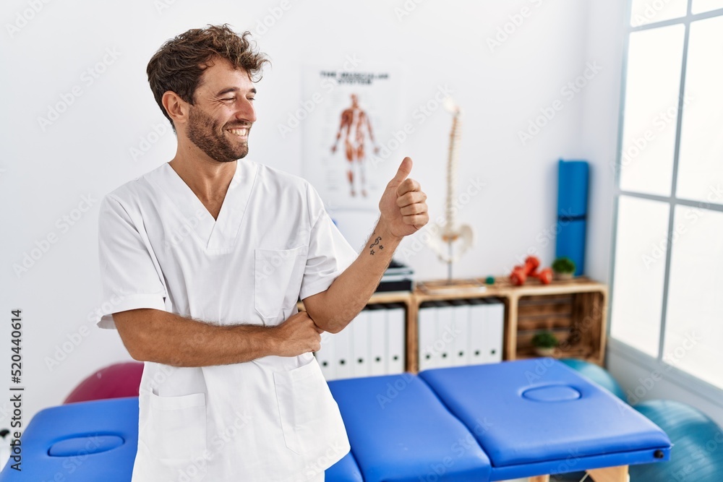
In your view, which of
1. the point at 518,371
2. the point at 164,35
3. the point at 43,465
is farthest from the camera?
the point at 164,35

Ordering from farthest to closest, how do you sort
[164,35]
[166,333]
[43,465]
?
1. [164,35]
2. [43,465]
3. [166,333]

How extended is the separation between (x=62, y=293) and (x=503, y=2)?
8.47 ft

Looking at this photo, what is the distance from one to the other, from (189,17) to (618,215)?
233cm

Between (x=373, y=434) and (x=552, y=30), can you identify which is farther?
(x=552, y=30)

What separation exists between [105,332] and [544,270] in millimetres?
2192

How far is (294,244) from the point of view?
1470mm

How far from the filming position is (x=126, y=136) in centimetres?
282

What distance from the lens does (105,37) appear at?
275 centimetres

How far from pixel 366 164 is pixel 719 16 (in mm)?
1644

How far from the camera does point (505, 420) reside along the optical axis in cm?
190

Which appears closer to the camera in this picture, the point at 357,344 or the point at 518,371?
the point at 518,371

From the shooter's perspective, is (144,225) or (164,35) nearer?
(144,225)

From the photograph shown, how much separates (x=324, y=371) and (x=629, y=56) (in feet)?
7.08

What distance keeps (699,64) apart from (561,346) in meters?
1.58

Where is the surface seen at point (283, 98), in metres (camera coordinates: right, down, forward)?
(-0.37, -0.69, 3.00)

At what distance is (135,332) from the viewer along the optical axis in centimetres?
132

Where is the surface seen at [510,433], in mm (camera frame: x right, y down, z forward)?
(437, 565, 1824)

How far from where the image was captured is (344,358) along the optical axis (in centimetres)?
295

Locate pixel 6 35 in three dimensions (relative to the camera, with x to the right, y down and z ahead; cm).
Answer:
(-150, -87, 264)

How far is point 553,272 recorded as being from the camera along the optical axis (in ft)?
10.9

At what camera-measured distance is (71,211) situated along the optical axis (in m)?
2.80

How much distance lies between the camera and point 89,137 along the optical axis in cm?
279
